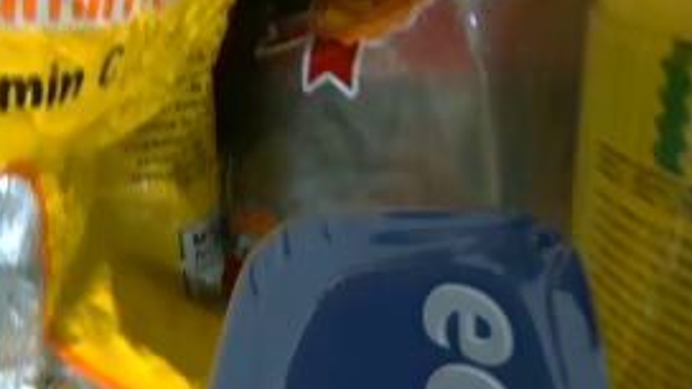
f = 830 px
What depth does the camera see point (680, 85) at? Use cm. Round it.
6
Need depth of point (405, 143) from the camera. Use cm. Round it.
11
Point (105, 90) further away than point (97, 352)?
No
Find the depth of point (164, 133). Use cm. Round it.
12
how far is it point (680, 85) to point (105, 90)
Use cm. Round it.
5
